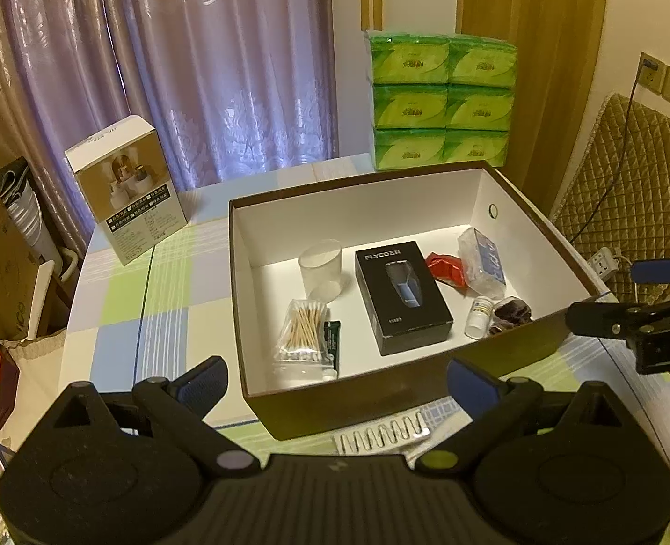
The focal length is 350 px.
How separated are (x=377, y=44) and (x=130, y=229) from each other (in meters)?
0.448

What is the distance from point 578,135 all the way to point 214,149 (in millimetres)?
1135

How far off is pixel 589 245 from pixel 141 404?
100.6 centimetres

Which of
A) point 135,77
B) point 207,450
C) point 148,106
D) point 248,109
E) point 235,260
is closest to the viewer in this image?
point 207,450

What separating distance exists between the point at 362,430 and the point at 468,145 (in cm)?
50.6

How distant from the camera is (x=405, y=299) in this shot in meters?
0.359

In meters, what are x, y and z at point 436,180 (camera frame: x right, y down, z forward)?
(0.126, -0.114, 0.415)

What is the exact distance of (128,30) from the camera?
0.686 meters

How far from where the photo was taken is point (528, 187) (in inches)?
33.16

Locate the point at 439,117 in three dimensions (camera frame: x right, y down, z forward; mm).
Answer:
(173, -258, 524)

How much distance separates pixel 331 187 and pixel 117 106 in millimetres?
943

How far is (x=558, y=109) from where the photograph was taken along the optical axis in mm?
673

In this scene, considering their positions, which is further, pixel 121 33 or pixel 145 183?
pixel 121 33

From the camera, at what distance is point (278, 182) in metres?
0.578

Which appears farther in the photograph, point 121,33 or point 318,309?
point 121,33

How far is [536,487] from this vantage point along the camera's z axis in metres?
0.047

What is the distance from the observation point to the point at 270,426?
26.7 centimetres

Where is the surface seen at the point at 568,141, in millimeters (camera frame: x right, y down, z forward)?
(636, -363, 755)

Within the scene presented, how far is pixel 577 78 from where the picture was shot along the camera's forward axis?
612mm

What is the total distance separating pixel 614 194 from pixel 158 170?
964mm

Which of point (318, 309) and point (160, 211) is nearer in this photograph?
point (318, 309)

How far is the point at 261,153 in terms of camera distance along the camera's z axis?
3.805 feet

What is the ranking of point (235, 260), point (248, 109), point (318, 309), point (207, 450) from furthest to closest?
point (248, 109) > point (318, 309) > point (235, 260) > point (207, 450)
